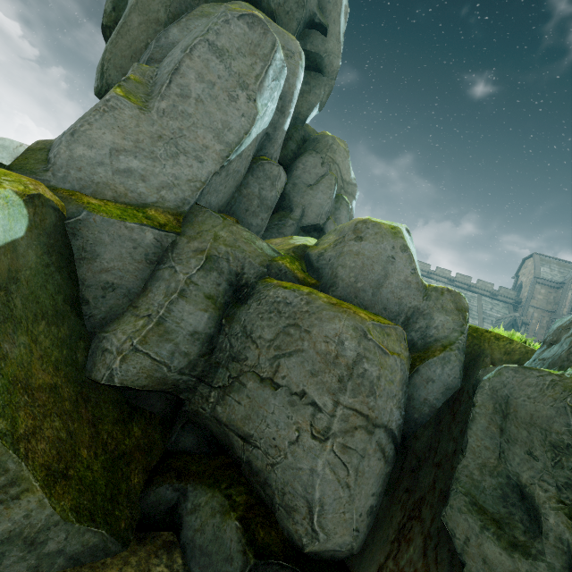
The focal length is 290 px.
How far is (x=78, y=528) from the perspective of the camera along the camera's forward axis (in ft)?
15.3

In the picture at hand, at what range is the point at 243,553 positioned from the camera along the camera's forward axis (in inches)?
197

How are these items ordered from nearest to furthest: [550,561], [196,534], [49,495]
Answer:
1. [550,561]
2. [49,495]
3. [196,534]

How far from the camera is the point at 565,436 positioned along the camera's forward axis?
4.08m

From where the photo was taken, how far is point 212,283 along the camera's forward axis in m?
6.80

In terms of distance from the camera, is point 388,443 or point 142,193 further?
point 142,193

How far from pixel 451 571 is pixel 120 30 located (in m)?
18.1

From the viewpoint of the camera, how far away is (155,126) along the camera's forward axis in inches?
315

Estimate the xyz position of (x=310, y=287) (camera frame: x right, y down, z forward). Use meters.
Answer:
(0.64, 0.04, 7.50)

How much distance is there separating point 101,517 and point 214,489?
2003 mm

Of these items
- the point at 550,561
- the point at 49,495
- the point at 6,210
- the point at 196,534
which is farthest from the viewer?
the point at 196,534

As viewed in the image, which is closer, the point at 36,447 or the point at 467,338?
the point at 36,447

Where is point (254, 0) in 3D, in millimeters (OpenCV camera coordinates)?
(-1354, -12184, 12203)

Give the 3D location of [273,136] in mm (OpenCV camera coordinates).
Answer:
(-506, -6277, 11992)

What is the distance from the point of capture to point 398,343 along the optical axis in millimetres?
6422

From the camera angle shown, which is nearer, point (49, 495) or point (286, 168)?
point (49, 495)

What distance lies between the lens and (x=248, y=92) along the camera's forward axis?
30.1 feet

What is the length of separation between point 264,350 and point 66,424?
3.89m

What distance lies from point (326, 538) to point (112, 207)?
832 centimetres

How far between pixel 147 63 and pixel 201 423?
37.6 ft

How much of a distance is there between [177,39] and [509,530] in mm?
15316

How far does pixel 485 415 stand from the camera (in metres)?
5.21

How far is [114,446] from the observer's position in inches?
236
